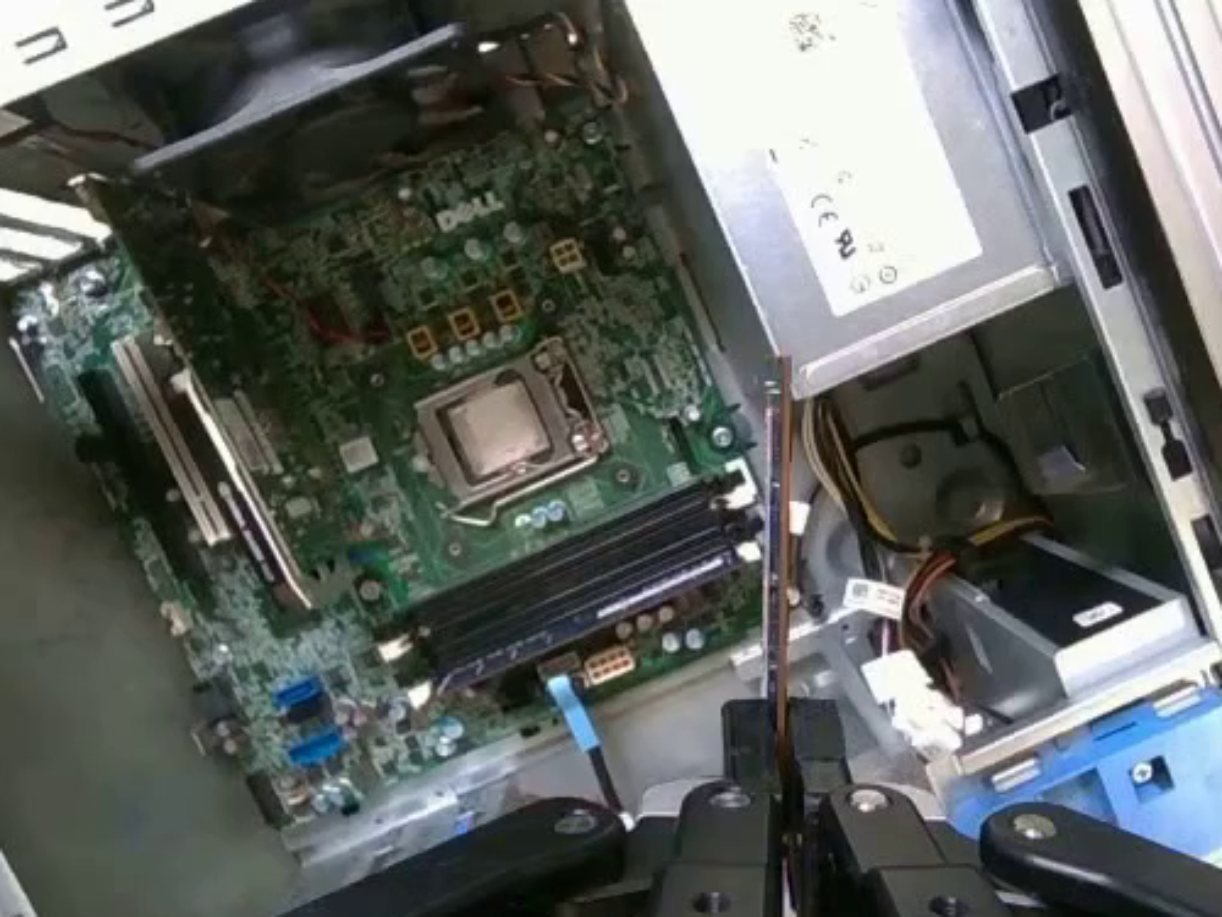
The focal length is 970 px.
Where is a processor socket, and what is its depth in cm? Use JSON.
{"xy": [509, 431], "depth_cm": 38.8}
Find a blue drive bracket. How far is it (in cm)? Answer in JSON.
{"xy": [1171, 778], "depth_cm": 25.9}
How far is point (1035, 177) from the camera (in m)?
0.247
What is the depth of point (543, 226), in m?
0.382
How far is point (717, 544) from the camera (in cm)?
39.4
